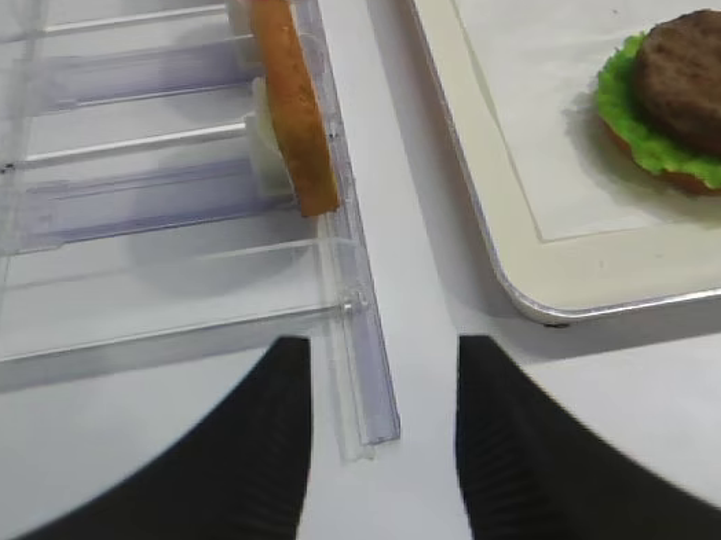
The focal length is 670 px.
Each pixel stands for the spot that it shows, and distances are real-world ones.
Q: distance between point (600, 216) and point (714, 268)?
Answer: It comes to 5.6 centimetres.
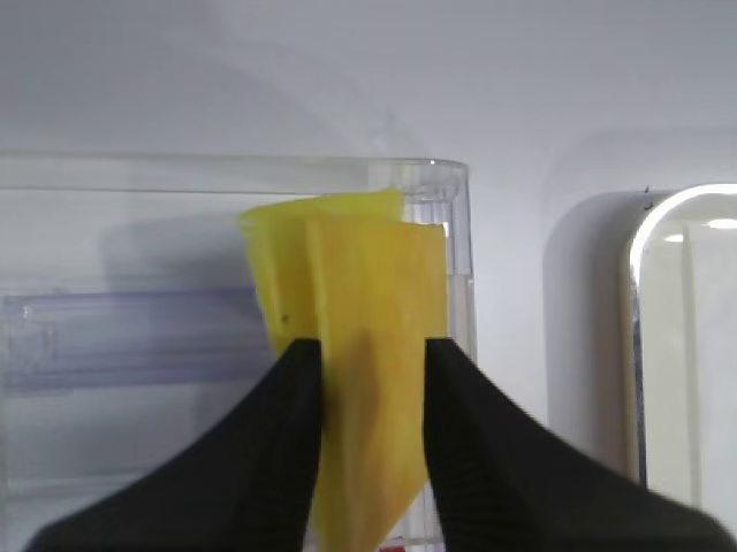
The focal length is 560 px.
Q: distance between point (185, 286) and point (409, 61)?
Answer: It comes to 11.8 centimetres.
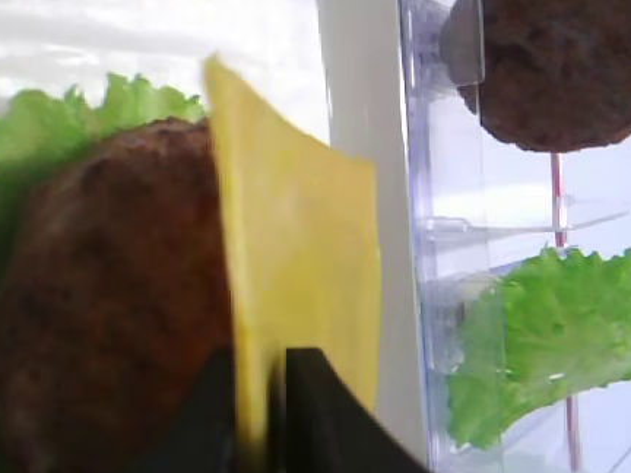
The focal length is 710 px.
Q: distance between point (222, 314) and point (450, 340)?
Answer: It comes to 18.1 centimetres.
